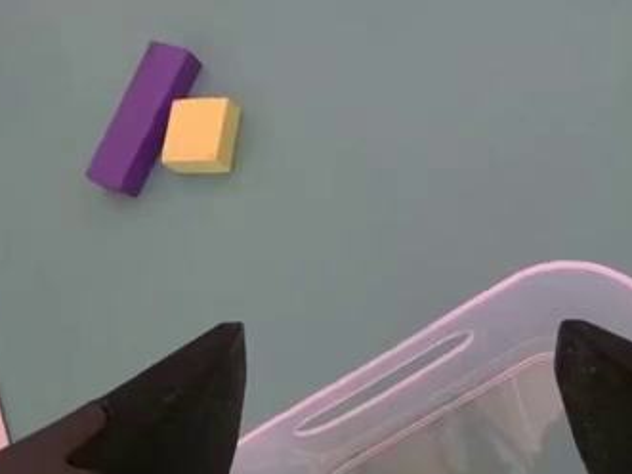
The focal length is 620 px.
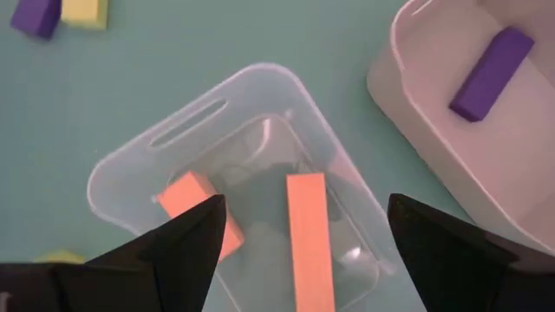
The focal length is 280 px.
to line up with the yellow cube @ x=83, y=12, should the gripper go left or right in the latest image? left
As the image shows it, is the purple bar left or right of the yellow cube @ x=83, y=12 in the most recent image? right
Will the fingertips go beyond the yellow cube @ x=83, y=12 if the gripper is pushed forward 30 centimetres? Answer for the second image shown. yes
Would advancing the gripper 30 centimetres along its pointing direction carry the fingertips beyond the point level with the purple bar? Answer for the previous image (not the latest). yes
